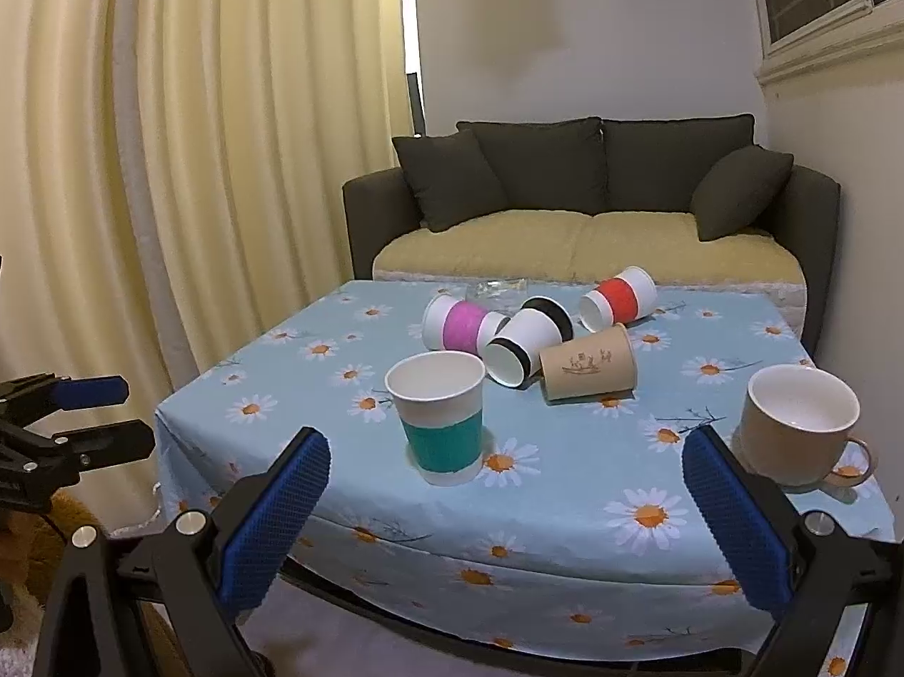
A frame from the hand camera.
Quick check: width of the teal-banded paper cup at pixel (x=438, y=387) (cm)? About 6.0 centimeters.
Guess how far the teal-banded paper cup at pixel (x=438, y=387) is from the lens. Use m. About 0.320 meters.
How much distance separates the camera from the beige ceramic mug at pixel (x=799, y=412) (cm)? About 29.1 centimeters.
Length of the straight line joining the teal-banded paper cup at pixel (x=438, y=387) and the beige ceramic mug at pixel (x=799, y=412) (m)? About 0.292 meters.
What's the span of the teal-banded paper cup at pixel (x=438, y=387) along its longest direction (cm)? About 9.7 centimeters.
